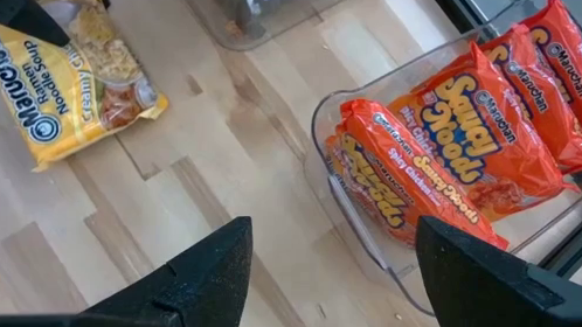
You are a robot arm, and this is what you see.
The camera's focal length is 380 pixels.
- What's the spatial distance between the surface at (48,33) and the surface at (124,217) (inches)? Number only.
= 6.1
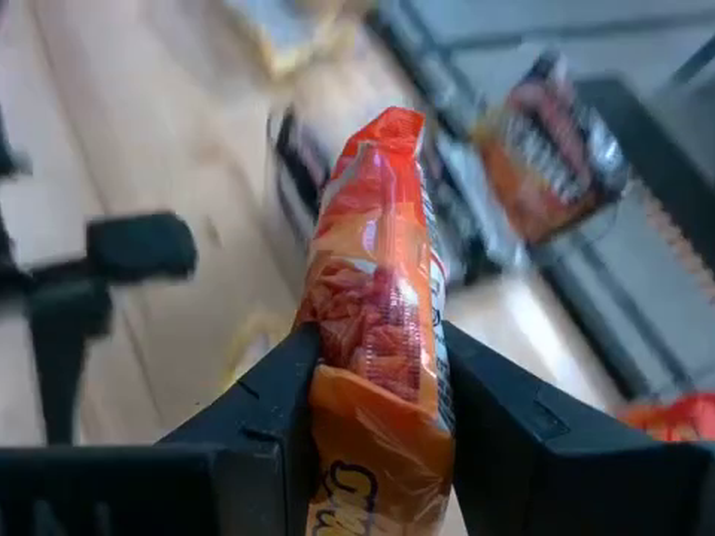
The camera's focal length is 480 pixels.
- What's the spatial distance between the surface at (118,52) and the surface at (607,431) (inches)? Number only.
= 19.7
